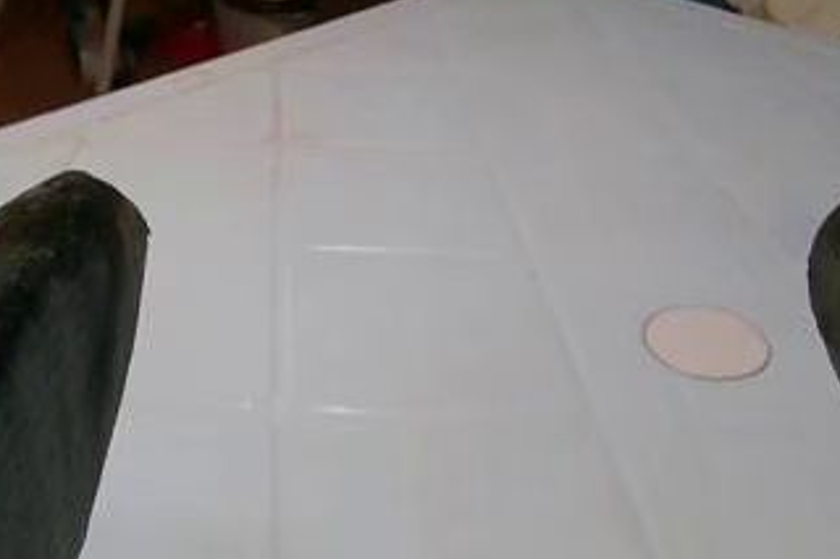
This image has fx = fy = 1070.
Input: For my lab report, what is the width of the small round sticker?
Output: 5.0 centimeters
